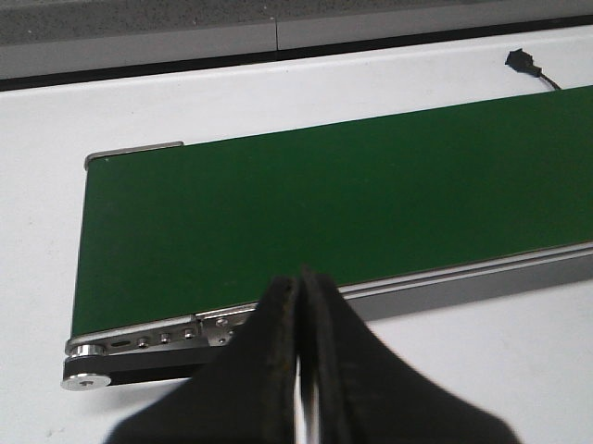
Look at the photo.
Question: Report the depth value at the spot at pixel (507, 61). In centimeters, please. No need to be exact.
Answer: 54 centimeters

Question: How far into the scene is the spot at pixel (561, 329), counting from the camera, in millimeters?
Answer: 355 millimeters

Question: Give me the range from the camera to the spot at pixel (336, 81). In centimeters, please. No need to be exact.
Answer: 53 centimeters

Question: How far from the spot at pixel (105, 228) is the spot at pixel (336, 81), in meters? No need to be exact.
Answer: 0.31 meters

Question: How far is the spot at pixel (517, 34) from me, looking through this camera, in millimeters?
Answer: 575 millimeters

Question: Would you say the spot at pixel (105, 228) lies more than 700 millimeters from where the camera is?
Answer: no

